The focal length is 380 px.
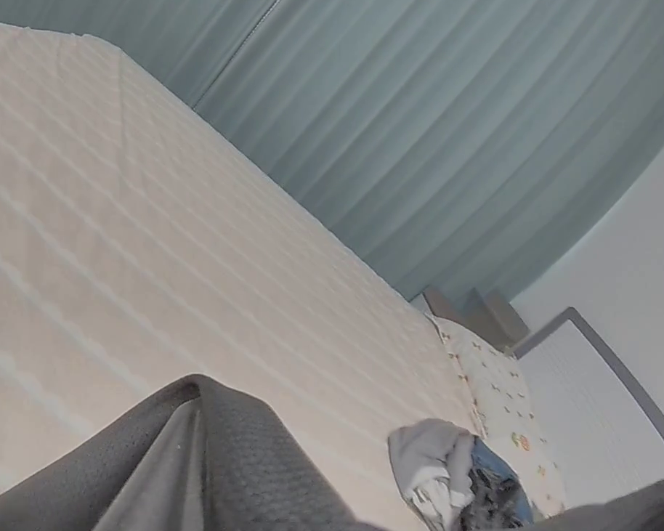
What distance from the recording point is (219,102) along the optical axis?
1389mm

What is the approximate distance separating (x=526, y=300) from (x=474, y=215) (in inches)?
19.67

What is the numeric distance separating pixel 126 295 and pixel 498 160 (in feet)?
5.18

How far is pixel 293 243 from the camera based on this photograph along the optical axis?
0.96 metres

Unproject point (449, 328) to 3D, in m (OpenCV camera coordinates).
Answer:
(0.440, 0.236, 1.444)

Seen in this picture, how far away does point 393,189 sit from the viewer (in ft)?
5.25

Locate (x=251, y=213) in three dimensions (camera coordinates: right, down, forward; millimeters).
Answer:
(-187, -123, 876)

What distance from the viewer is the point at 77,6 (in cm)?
112.8

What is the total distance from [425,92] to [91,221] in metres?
1.37

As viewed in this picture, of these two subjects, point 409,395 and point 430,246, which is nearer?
point 409,395

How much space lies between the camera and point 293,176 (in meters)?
1.55

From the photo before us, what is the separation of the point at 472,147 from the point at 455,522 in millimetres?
1365

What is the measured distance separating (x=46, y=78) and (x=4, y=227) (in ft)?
1.51

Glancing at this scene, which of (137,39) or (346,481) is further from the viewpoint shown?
(137,39)

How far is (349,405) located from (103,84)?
878mm

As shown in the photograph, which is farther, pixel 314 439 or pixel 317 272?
pixel 317 272

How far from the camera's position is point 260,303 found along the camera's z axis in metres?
0.64

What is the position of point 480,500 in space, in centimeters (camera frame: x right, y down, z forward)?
(26.1, 38.2, 58.5)

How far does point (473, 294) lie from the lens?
75.13 inches

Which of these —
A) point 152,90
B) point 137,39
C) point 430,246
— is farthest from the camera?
point 430,246

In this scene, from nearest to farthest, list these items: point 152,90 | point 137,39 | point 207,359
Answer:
point 207,359 < point 152,90 < point 137,39

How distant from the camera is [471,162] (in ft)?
5.13

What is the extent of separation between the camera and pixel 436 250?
1.75m
